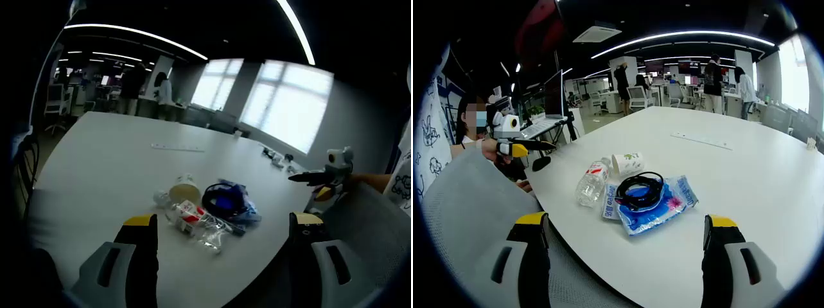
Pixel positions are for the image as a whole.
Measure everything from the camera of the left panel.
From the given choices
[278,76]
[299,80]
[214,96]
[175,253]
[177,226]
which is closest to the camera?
[175,253]

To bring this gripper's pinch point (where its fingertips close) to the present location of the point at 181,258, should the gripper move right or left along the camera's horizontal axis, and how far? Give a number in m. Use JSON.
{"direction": "left", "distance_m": 0.063}

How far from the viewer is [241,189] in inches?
15.93

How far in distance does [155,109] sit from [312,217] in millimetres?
3412

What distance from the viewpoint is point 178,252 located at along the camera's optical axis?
191mm

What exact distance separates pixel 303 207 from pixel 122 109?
299.7 centimetres

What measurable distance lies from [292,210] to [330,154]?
0.29m

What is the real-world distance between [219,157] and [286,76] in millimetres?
2660

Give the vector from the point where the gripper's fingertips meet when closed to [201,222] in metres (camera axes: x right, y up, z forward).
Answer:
(-0.028, -0.065, 0.102)

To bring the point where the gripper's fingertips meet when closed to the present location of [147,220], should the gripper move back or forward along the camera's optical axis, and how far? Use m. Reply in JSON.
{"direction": "back", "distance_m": 0.038}

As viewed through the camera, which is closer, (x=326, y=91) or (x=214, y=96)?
(x=326, y=91)

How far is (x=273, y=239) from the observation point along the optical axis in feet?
0.97

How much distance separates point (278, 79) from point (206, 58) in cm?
263.3

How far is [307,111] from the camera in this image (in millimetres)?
2001

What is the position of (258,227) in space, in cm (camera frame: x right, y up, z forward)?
(10.7, -19.0, 33.1)

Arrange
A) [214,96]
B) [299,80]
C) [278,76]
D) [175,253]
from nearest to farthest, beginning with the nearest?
[175,253] < [299,80] < [278,76] < [214,96]

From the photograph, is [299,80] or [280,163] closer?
[280,163]

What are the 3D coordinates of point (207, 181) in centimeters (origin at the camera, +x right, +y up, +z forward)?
(-3.8, -8.3, 46.4)

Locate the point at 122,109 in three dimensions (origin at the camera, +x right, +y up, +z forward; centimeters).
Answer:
(-187.5, 93.5, 206.4)

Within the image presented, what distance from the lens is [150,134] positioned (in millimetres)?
659

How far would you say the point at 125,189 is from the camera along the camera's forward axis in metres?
0.27

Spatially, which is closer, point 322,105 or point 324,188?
point 324,188

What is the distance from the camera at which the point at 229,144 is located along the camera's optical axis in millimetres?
1161

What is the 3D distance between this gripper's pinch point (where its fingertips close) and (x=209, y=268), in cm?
15.4

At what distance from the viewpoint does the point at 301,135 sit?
82.49 inches

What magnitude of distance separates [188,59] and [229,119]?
383.8cm

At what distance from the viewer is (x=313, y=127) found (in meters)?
1.94
